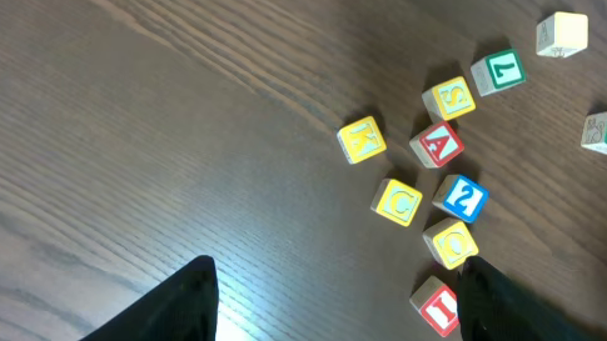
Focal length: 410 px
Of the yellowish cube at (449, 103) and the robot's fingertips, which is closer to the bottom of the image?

the robot's fingertips

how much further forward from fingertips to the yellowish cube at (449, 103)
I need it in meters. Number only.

0.245

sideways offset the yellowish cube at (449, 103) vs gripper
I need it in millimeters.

96 to the right

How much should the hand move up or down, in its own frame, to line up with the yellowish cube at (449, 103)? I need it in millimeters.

51 down

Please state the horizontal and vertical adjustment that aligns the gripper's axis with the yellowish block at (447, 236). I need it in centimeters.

9.1 to the right, then 14.4 down

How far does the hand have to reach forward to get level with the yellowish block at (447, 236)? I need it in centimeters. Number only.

18.7

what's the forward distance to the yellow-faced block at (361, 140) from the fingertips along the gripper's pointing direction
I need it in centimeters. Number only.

22.3

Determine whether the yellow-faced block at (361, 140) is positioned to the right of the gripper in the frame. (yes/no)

yes

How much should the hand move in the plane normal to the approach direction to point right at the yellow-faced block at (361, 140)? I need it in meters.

0.022 to the right, then 0.075 down

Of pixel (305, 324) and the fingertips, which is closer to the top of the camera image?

the fingertips

